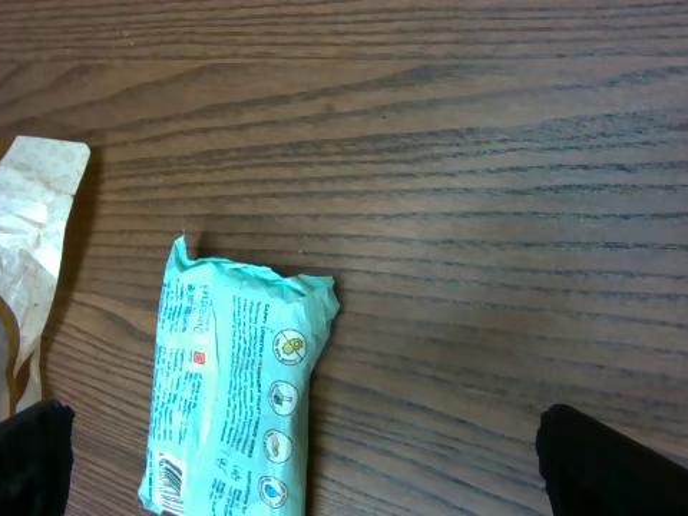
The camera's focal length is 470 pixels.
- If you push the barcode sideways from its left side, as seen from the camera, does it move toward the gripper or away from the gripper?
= toward the gripper
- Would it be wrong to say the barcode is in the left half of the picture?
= no
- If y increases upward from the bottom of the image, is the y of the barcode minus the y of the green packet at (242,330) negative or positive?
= negative
